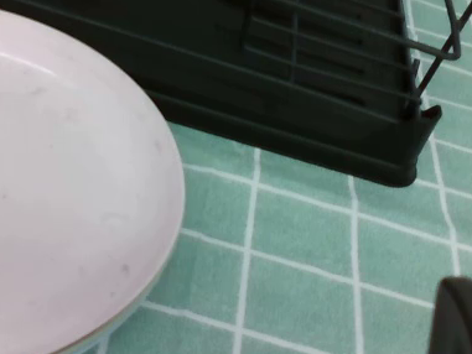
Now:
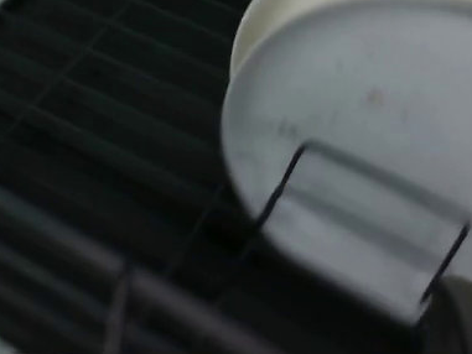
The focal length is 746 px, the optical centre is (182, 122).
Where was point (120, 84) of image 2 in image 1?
out of view
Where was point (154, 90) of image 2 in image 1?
out of view
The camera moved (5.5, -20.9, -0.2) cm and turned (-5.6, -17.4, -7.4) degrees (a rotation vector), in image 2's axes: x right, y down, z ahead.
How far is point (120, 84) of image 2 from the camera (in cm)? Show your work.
Match in image 1: out of view, so can't triangulate
Depth ≈ 48.7 cm
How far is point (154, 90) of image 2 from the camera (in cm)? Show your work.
Match in image 1: out of view, so can't triangulate
Depth ≈ 48.8 cm
